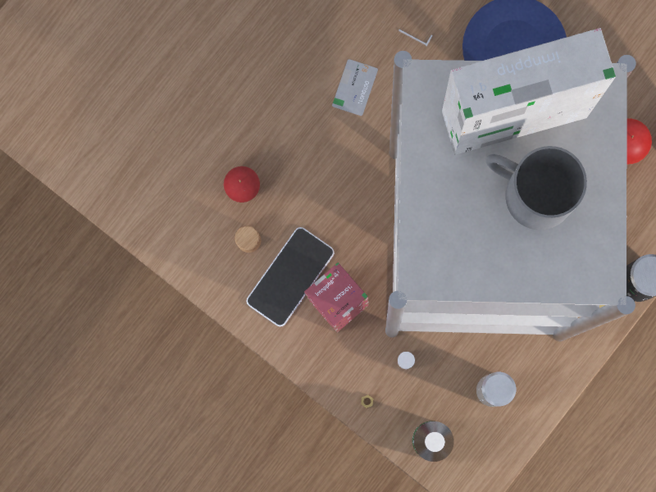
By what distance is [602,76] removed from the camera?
1.583 metres

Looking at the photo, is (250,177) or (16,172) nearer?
(250,177)

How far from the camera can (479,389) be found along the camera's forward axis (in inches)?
92.03

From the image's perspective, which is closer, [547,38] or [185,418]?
[547,38]

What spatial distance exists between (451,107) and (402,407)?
0.837 m

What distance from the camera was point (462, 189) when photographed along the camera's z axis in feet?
5.898

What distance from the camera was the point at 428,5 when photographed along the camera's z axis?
8.164ft

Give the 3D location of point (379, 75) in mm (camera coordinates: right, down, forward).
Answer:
(86, -286, 2477)

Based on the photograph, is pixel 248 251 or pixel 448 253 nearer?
pixel 448 253

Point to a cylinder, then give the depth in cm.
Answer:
[248,239], 241.2 cm

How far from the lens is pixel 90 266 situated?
319.0 centimetres

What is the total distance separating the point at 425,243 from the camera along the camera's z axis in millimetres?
1791

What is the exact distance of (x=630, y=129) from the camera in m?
2.384

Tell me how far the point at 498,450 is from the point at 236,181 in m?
0.613

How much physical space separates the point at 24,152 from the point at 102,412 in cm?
84.6

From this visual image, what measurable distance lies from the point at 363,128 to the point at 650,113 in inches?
18.86

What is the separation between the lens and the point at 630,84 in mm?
2462

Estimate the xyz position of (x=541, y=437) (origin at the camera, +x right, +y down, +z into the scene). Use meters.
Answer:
(0.348, 0.312, 2.399)

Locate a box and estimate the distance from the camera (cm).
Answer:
[526,91], 158.4 cm
